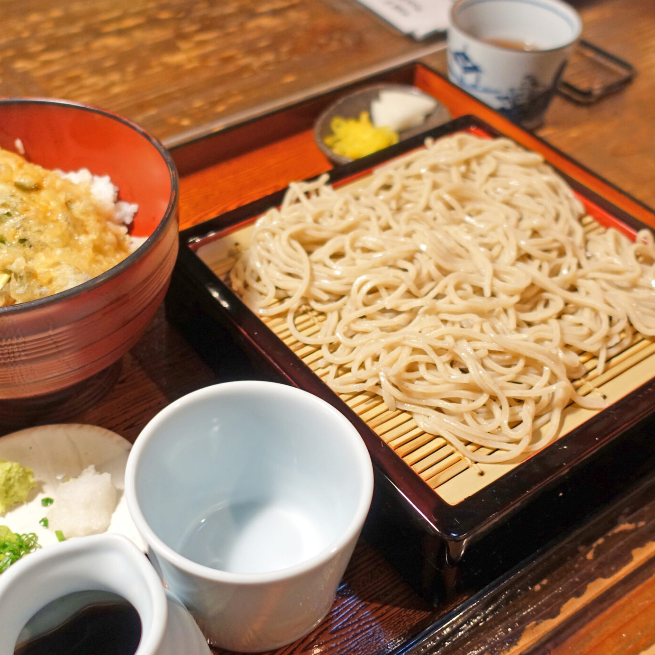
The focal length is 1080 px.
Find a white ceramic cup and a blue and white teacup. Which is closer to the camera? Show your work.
White ceramic cup: at (250, 508), depth ≈ 38.0 cm
Blue and white teacup: at (511, 50), depth ≈ 53.9 cm
Depths: 38.0 < 53.9
Answer: white ceramic cup
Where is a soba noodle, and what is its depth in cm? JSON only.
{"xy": [464, 290], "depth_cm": 43.8}
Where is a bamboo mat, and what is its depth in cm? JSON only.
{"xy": [438, 448], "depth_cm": 38.5}
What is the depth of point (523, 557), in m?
0.389
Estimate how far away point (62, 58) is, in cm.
63.0
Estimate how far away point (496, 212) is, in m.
0.474
